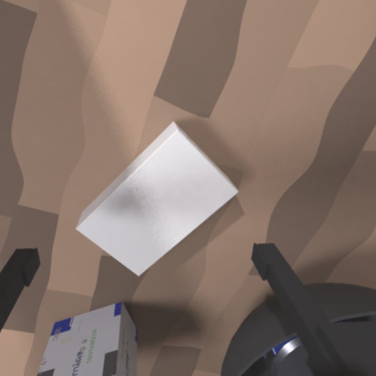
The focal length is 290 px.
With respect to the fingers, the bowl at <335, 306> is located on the right.
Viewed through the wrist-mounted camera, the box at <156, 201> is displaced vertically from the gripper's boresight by 0.4 cm up.
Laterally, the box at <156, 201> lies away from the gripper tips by 0.7 cm right.
